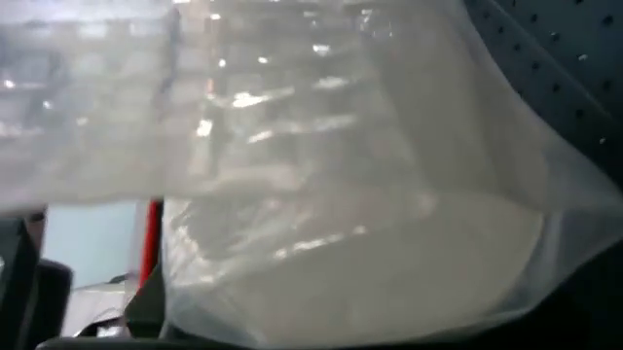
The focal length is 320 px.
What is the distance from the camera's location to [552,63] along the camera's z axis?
0.704 feet

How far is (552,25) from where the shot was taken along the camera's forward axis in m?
0.21

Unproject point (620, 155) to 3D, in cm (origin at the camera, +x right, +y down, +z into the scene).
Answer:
(17.6, -1.0, 17.9)

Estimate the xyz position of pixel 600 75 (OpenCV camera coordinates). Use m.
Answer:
(0.170, -0.057, 0.186)

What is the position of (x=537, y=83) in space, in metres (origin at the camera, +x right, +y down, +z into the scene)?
(0.163, -0.064, 0.226)

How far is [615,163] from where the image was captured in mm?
182

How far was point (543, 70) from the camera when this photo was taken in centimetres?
22.1

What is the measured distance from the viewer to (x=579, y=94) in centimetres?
19.8

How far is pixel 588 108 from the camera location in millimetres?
193

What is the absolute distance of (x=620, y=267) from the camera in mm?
175

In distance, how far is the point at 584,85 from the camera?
195 mm

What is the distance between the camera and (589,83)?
19.2 centimetres
